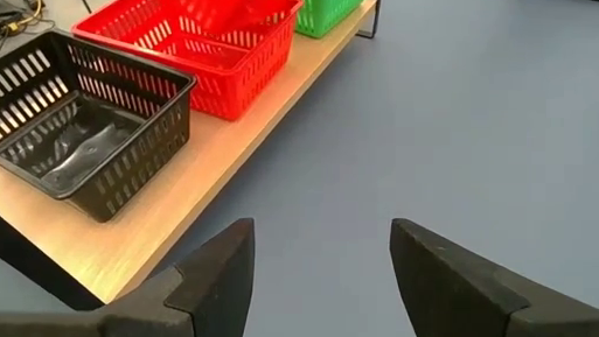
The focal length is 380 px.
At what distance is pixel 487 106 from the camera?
14.74 inches

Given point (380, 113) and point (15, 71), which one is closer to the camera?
point (15, 71)

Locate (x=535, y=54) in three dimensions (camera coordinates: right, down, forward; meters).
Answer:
(0.263, -0.128, 0.429)

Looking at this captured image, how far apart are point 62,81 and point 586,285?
42.1cm

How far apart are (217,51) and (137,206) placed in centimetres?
17.6

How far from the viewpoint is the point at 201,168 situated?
26.7 centimetres

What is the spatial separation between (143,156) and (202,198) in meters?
0.047

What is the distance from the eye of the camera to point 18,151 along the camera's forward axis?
281mm

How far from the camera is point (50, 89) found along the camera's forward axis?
30.0cm

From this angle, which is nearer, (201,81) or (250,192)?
(201,81)

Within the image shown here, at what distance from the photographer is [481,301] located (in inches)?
2.53

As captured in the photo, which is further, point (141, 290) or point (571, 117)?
point (571, 117)

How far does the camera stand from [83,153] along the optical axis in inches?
11.20

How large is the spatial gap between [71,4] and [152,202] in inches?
111.39

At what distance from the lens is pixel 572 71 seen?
0.407 meters

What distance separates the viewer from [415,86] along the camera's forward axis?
0.396m

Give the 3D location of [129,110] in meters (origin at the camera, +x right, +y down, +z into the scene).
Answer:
(-0.138, -0.047, 0.301)
